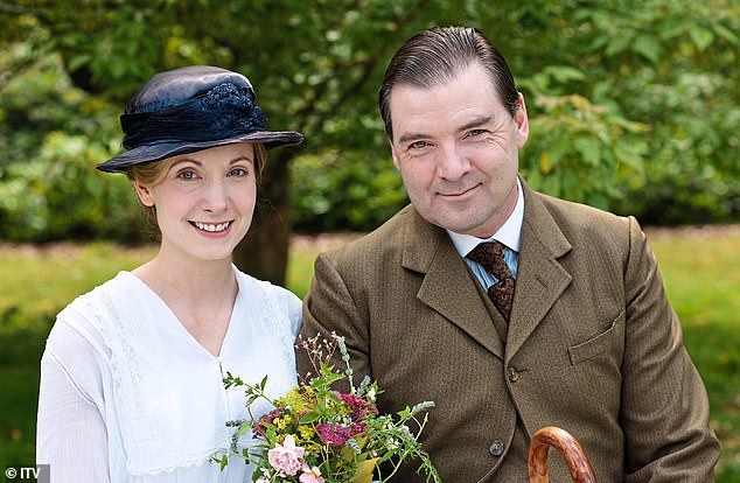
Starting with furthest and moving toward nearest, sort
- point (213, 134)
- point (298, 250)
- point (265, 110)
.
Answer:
point (298, 250) > point (265, 110) > point (213, 134)

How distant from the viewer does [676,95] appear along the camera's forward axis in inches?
193

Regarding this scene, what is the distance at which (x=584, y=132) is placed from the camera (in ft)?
12.4

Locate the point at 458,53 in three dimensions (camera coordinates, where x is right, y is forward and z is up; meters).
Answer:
(0.22, 2.69, 0.48)

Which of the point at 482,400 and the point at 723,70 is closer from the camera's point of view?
the point at 482,400

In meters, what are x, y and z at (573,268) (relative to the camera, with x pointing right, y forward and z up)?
(0.55, 2.85, -0.07)

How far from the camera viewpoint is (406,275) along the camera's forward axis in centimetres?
285

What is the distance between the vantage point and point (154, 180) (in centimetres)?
262

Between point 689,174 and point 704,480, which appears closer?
point 704,480

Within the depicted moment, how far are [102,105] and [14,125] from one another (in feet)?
14.8

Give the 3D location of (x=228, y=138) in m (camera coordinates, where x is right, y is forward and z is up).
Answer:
(-0.35, 2.59, 0.25)

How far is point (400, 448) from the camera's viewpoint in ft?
8.39

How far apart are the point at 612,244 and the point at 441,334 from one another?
0.53 m

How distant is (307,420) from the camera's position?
2.23 metres

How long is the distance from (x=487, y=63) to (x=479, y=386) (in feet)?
2.73

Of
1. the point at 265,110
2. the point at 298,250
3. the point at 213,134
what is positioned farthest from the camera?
the point at 298,250

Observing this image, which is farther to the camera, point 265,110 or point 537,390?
point 265,110

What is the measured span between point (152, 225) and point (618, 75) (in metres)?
2.73

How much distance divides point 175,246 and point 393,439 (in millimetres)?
743

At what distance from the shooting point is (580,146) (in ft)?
12.1

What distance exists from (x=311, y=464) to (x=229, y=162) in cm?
80

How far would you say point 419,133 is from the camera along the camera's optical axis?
105 inches

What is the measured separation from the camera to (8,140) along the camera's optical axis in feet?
26.1
